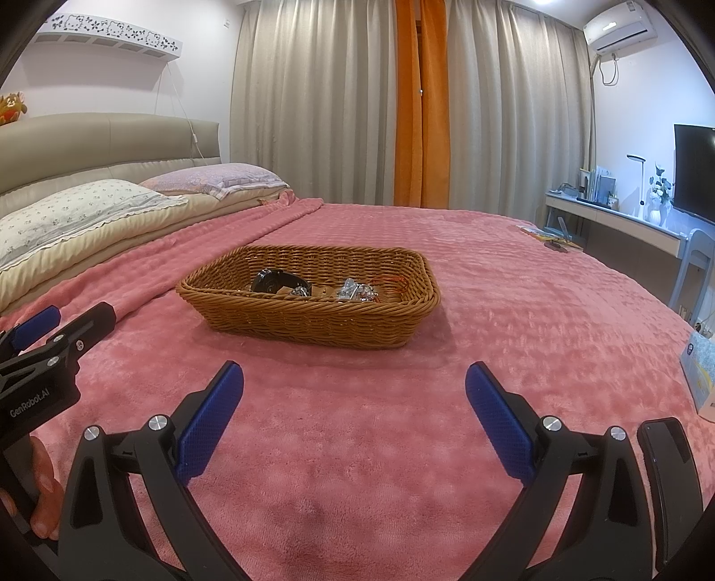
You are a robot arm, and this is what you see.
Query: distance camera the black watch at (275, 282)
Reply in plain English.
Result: The black watch at (275, 282) sits about 0.318 metres away.
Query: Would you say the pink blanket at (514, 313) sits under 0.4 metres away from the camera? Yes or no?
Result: Yes
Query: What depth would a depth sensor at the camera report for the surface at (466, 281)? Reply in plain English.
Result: 0.436 metres or so.
